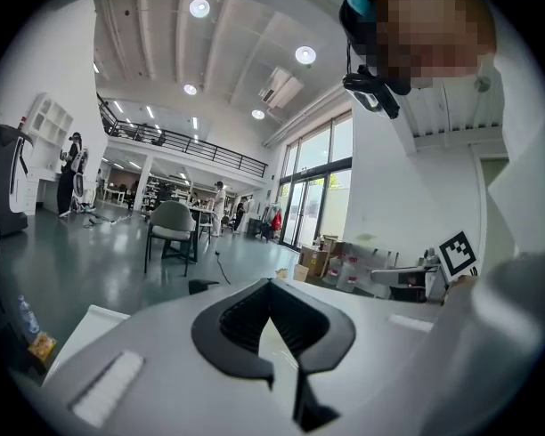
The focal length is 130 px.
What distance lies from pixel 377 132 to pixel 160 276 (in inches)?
183.15

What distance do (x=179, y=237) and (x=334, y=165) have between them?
4041mm

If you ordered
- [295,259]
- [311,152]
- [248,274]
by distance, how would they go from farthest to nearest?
[311,152], [295,259], [248,274]

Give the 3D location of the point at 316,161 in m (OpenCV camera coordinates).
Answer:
(1.565, -2.007, 4.417)

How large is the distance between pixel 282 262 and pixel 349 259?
1.41 m

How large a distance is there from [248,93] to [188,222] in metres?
6.59

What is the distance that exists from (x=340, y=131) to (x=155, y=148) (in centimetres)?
749.7

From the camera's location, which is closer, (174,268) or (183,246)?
(174,268)

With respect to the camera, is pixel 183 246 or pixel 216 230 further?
pixel 216 230

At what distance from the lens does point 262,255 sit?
316.1 centimetres

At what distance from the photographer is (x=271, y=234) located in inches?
212.69

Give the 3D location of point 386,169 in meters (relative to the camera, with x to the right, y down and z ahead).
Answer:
(2.329, -0.984, 2.174)

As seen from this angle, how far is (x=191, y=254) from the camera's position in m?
1.83

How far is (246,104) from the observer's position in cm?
530.2

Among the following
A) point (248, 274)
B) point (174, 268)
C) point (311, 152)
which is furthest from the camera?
point (311, 152)

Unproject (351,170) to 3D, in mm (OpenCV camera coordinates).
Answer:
(1922, -1157, 2892)

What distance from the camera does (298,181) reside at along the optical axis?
16.782 ft

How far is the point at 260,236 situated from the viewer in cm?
588.0

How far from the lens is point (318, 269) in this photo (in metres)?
2.40

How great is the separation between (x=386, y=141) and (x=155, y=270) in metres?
4.54

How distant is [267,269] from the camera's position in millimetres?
2323

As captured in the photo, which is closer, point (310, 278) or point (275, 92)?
point (310, 278)

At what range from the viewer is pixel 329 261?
7.843 feet
